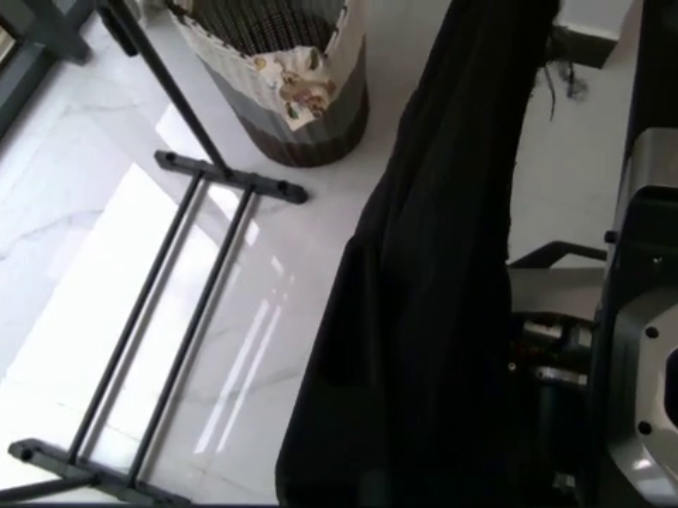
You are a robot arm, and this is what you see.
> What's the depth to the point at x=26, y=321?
104 cm
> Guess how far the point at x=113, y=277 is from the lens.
106 cm
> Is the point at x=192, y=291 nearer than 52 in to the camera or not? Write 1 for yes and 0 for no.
1
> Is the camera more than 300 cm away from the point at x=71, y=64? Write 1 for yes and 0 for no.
0
